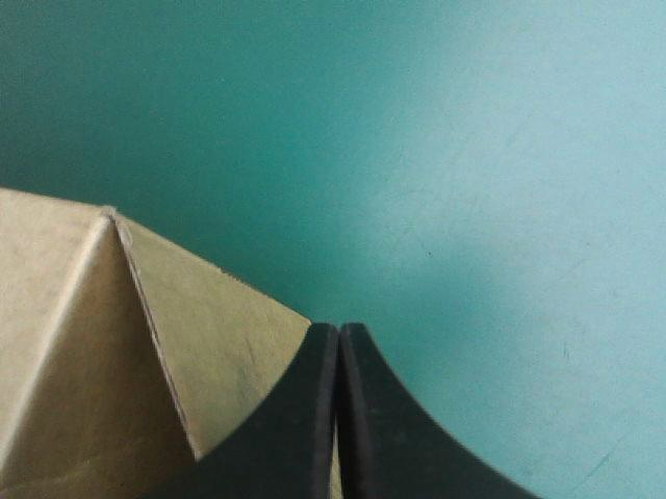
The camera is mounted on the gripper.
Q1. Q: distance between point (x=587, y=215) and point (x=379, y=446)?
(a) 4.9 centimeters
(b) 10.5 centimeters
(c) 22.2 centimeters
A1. (c)

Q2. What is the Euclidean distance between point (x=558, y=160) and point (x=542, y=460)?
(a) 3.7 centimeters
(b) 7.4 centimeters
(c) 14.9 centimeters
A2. (c)

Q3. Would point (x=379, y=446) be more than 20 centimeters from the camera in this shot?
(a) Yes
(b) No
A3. (b)

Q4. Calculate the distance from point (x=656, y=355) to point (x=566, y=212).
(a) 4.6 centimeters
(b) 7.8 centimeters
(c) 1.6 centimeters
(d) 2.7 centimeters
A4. (b)

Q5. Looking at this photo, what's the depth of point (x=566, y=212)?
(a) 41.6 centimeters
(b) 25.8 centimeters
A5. (b)

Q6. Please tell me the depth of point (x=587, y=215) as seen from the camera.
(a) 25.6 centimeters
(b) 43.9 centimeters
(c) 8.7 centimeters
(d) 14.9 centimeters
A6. (a)

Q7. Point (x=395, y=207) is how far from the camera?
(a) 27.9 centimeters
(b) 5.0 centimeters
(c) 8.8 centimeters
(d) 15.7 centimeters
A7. (a)

